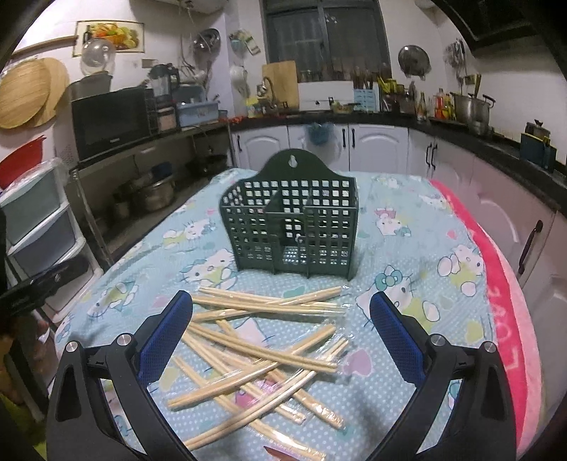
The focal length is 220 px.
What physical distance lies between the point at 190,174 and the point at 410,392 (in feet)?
5.342

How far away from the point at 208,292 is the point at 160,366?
0.231 m

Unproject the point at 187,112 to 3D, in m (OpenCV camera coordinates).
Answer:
(-0.570, -0.731, 1.089)

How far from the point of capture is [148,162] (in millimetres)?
1192

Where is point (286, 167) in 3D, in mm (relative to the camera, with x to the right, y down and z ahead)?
(7, -95, 303)

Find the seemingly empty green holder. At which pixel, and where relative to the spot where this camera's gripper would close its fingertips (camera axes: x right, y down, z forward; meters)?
(291, 227), offset (0.012, -0.045, 0.182)

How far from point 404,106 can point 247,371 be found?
6.365 ft

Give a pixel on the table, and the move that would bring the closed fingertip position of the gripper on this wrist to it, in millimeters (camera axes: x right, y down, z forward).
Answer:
(408, 248), offset (207, -11, 186)

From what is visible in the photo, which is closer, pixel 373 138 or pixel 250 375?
pixel 250 375

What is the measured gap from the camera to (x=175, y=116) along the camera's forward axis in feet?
3.080

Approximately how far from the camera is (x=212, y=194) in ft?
2.127

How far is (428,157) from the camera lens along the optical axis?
33.48 inches

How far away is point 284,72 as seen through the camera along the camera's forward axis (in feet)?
5.113

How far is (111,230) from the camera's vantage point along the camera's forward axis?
84.2 cm

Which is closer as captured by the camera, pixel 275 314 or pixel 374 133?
pixel 275 314

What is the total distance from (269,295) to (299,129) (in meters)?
1.321

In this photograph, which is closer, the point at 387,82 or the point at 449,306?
the point at 449,306

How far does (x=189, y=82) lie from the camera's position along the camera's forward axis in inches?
45.80

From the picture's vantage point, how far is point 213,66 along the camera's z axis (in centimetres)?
141.3
